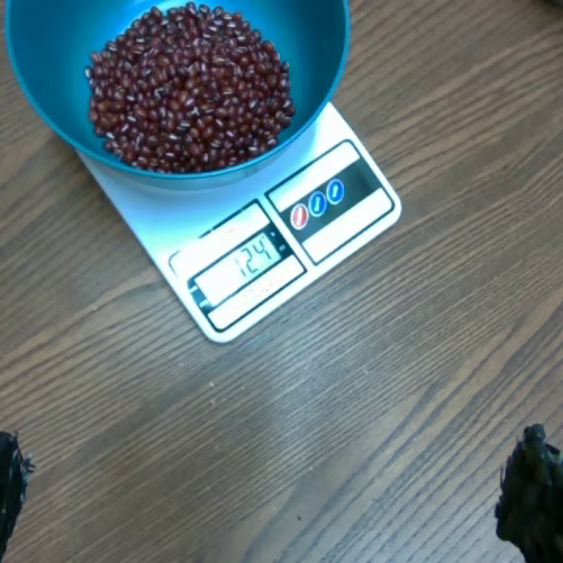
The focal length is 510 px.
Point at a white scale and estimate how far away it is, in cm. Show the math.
Pixel: (286, 235)
Endpoints: (149, 253), (343, 118)
Span in the image = √((343 − 149)² + (253 − 118)²) = 236 px
Actual span ≈ 15.1 cm
Depth = focal length × actual span ÷ span in the image = 510 × 15.1 ÷ 236 = 32.6 cm
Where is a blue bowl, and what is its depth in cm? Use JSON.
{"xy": [175, 86], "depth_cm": 28.9}
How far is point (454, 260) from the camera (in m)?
0.34
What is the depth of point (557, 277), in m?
0.35
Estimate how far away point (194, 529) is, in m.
0.30
